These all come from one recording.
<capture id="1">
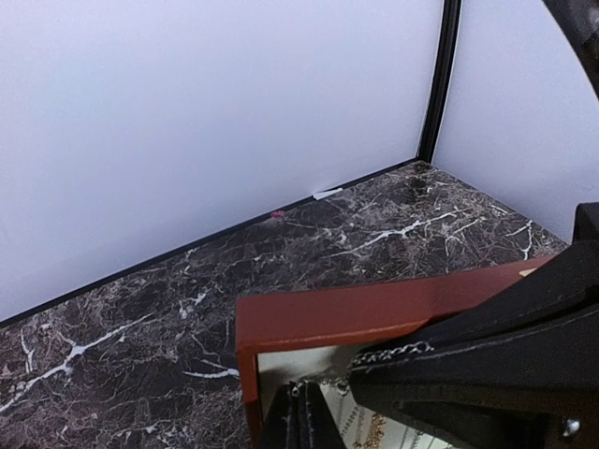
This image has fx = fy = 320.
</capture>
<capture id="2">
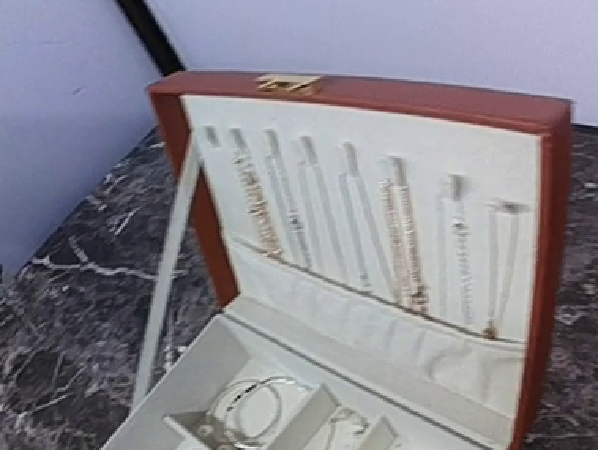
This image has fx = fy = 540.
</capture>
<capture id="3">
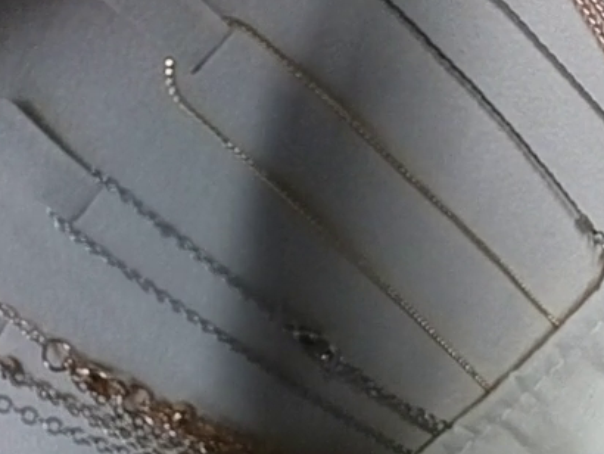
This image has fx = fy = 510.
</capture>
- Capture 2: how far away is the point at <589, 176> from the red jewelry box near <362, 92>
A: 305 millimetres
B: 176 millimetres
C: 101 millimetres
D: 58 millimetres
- A: 305 millimetres
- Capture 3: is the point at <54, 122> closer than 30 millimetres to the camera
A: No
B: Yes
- A: No
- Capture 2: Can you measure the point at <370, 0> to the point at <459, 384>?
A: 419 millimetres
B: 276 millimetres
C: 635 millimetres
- A: 419 millimetres
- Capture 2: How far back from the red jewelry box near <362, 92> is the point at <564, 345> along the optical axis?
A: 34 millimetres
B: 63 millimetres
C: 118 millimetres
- C: 118 millimetres
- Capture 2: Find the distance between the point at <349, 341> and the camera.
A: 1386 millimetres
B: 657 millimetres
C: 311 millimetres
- C: 311 millimetres
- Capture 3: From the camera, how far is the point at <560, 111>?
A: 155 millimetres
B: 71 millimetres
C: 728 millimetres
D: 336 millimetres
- B: 71 millimetres
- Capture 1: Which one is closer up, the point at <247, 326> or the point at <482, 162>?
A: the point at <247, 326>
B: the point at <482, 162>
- A: the point at <247, 326>
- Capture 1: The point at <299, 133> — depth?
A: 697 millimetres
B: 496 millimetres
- B: 496 millimetres
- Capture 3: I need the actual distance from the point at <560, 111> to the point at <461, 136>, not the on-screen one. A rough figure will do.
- 18 millimetres
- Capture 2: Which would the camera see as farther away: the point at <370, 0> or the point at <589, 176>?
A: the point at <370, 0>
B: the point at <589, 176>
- A: the point at <370, 0>
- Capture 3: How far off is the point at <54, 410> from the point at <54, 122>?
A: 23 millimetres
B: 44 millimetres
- B: 44 millimetres
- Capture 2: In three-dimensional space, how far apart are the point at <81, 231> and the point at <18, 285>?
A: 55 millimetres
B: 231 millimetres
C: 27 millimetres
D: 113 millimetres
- D: 113 millimetres
